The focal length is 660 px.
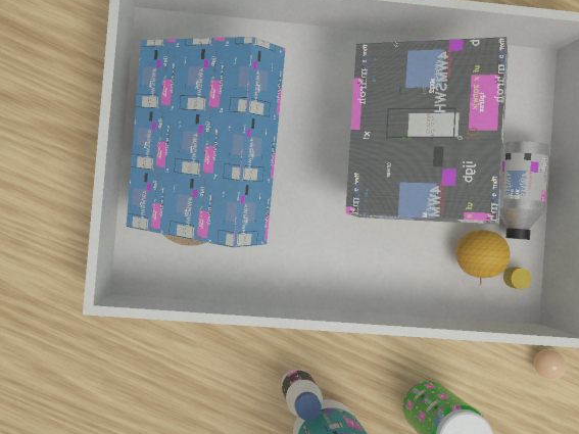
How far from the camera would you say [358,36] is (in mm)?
887

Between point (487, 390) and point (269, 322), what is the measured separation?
348 millimetres

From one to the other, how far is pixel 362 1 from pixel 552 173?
1.173 ft

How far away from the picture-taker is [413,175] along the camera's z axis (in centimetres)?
72.1

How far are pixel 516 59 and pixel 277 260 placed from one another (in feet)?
1.409

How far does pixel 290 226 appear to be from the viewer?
0.874 meters

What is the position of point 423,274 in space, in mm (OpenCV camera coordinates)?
(180, 77, 892)

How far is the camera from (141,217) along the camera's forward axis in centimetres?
75.0

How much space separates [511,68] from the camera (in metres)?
0.909

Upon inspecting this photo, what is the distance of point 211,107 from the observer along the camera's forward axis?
27.21 inches

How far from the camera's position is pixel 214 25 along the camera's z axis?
86.6 cm

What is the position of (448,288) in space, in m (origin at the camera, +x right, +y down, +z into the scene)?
(0.215, 0.096, 0.896)

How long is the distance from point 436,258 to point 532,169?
169 mm

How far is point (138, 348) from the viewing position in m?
0.854

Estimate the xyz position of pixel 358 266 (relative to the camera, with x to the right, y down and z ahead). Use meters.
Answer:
(0.093, 0.066, 0.883)

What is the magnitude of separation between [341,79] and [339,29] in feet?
0.223

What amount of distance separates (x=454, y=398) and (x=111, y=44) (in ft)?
1.903

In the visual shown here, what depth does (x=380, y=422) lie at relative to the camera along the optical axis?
0.887 m
